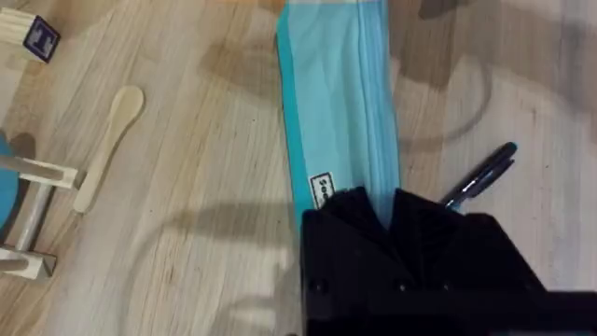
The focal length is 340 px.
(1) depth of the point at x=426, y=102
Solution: 29.1 cm.
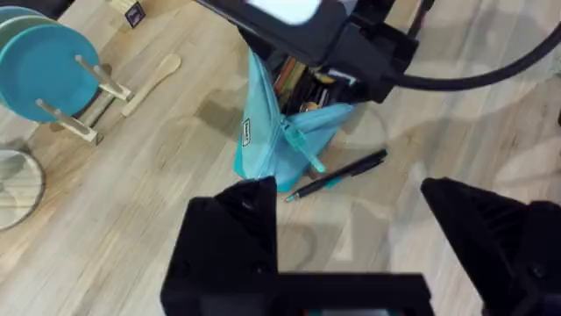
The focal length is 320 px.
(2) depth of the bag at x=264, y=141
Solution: 33.7 cm.
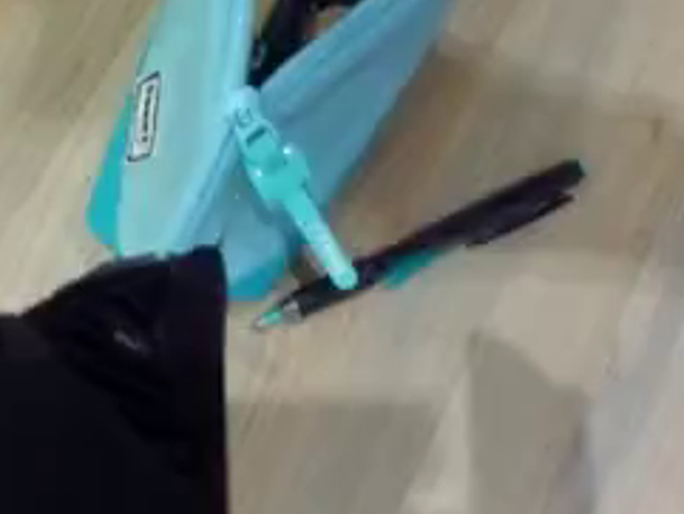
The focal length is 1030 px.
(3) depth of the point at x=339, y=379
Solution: 40.0 cm.
